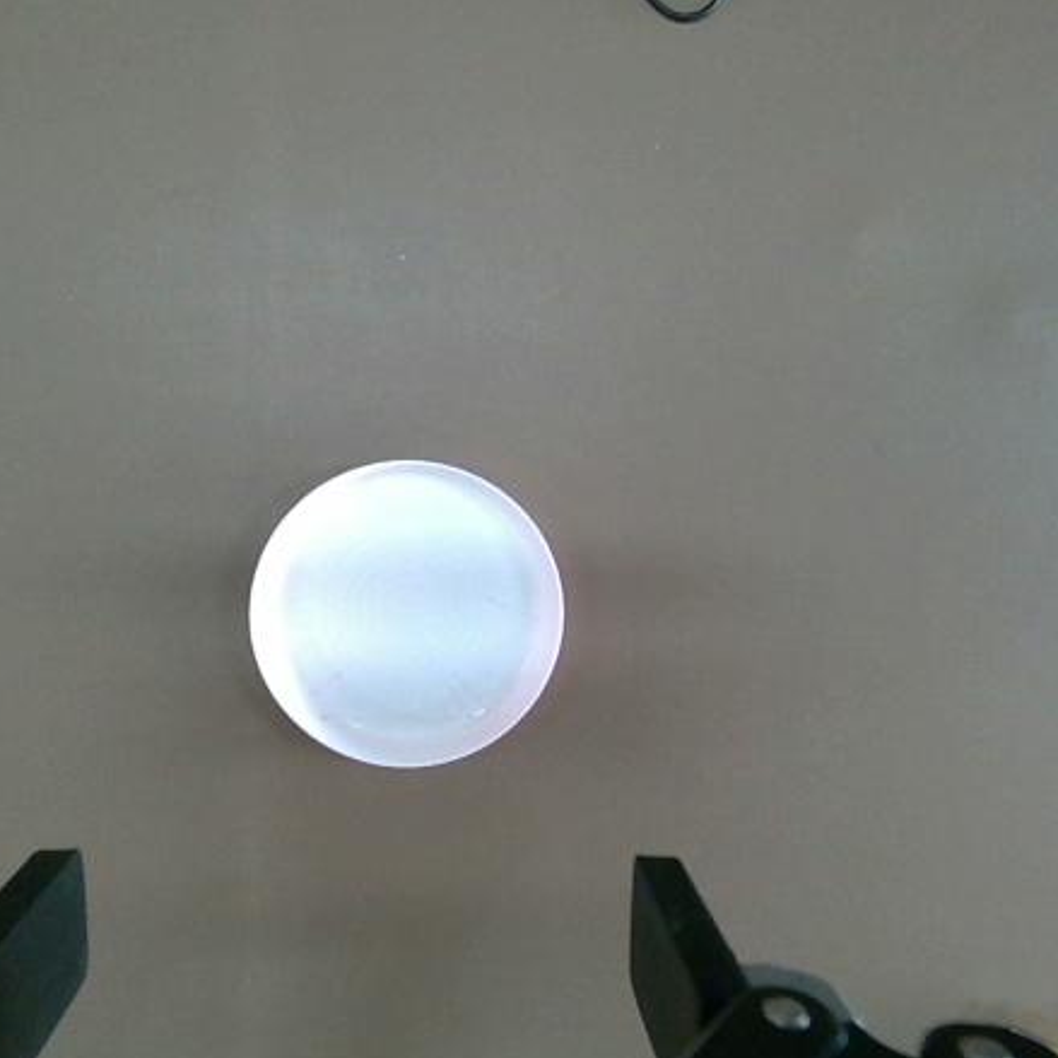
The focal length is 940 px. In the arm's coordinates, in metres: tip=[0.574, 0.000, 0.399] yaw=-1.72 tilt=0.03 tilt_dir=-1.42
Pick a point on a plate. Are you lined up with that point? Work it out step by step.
Plate: pixel (406, 608)
Spot straight below the gripper: (387, 568)
Gap right in the image ≈ 0.011 m
Gap up in the image ≈ -0.024 m
Image right, in the arm's axes = (cos(yaw), sin(yaw)) = (cos(-1.72), sin(-1.72)) = (-0.149, -0.989)
Image up, in the arm's axes = (-sin(yaw), cos(yaw)) = (0.989, -0.149)
Move = gap right * image right + gap up * image up = 0.011 * (-0.149, -0.989) + (-0.024) * (0.989, -0.149) = (-0.025, -0.007) m
New position = tip + move = (0.574, 0.000) + (-0.025, -0.007) = (0.549, -0.007) m
Distance to move = sqrt((-0.025)^2 + (-0.007)^2) = 0.026 m
Lined up (within 0.02 m)? 0.026 >= 0.02, so no
